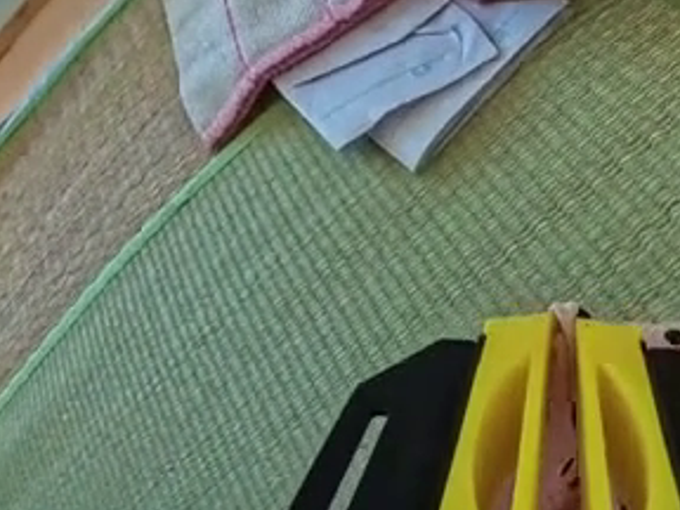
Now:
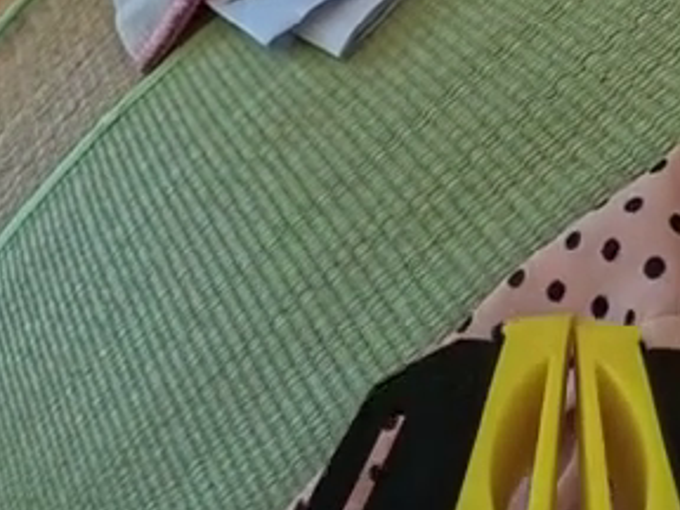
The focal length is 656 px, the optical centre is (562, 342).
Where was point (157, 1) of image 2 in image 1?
[222, 75]
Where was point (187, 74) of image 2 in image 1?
[257, 162]
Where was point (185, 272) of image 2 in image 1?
[263, 387]
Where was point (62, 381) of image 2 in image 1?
[143, 472]
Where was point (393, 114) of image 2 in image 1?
[470, 246]
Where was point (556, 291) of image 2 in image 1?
hidden
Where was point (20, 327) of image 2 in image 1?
[97, 407]
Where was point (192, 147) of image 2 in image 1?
[265, 249]
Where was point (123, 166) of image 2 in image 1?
[195, 256]
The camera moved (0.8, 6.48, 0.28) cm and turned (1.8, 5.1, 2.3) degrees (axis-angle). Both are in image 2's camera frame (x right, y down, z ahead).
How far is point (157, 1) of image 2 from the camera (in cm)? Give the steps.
Match in image 1: (222, 75)
Lens distortion: too large to triangulate
Depth ≈ 30.3 cm
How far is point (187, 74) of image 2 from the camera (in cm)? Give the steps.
Match in image 1: (257, 162)
Lens distortion: too large to triangulate
Depth ≈ 29.9 cm
